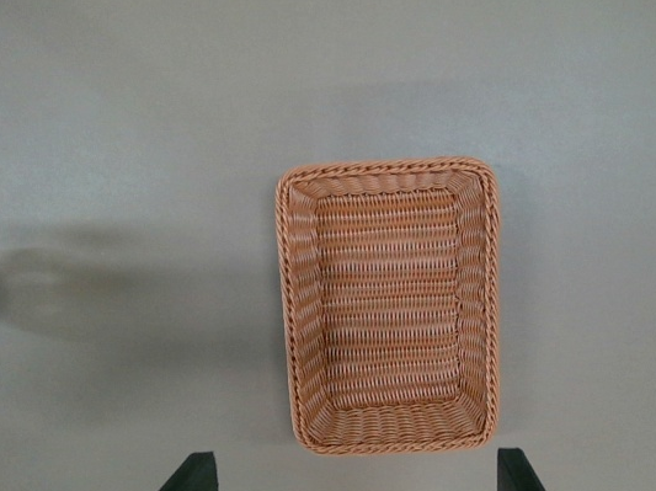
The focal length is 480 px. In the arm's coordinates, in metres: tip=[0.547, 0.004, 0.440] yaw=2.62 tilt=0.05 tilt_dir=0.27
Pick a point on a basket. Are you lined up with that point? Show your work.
Basket: pixel (387, 169)
Spot straight below the gripper: (390, 279)
Gap right in the picture ≈ -0.002 m
Gap up in the picture ≈ 0.129 m
Picture right, in the arm's axes = (cos(yaw), sin(yaw)) = (cos(2.62), sin(2.62)) = (-0.867, 0.498)
Picture up, in the arm's axes = (-sin(yaw), cos(yaw)) = (-0.498, -0.867)
Move = gap right · picture right + gap up · picture up = -0.002 · (-0.867, 0.498) + 0.129 · (-0.498, -0.867) = (-0.063, -0.113) m
New position = tip + move = (0.547, 0.004) + (-0.063, -0.113) = (0.484, -0.109) m
Distance to move = √((-0.063)² + (-0.113)²) = 0.129 m
Lined up (within 0.02 m)? 0.129 ≥ 0.02, so no
